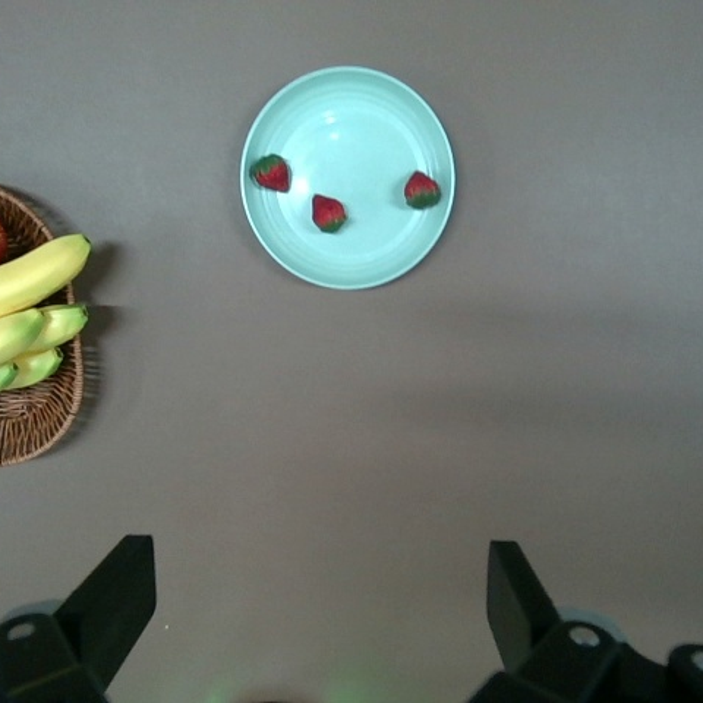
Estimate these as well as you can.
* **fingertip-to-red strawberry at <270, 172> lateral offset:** 7 cm left
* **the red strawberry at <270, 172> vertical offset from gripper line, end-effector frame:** 20 cm up
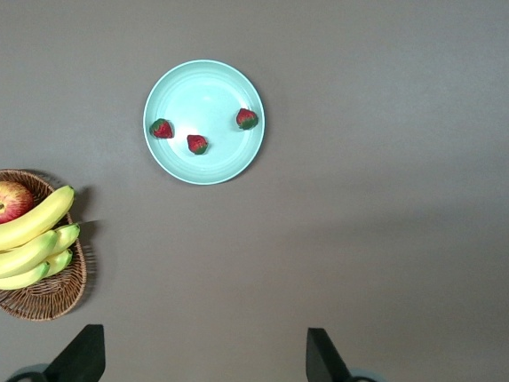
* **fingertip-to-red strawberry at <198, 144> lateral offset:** 4 cm left
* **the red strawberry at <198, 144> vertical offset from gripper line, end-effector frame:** 14 cm up
